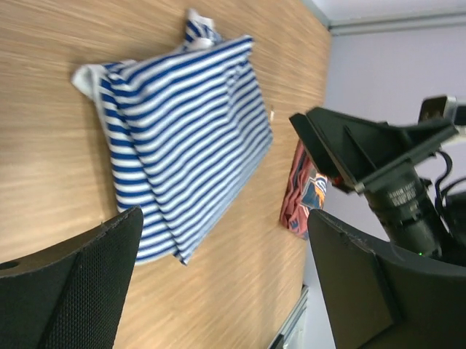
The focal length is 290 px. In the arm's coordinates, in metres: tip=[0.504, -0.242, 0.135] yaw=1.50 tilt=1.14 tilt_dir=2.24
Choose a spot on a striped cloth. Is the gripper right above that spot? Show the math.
Striped cloth: at (182, 113)
Where the gripper would land: (91, 182)
Gap right in the image ≈ 0.063 m
Gap up in the image ≈ 0.050 m
Image right, in the arm's axes = (cos(yaw), sin(yaw)) = (cos(1.50), sin(1.50)) = (0.071, 0.997)
Image up, in the arm's axes = (-sin(yaw), cos(yaw)) = (-0.997, 0.071)
Move = gap right × image right + gap up × image up = 0.063 × (0.071, 0.997) + 0.050 × (-0.997, 0.071) = (-0.045, 0.066) m
Goal = tip + move = (0.504, -0.242) + (-0.045, 0.066) = (0.459, -0.176) m
Length of the move = √((-0.045)² + 0.066²) = 0.080 m
Lined up (within 0.02 m)? 0.080 ≥ 0.02, so no
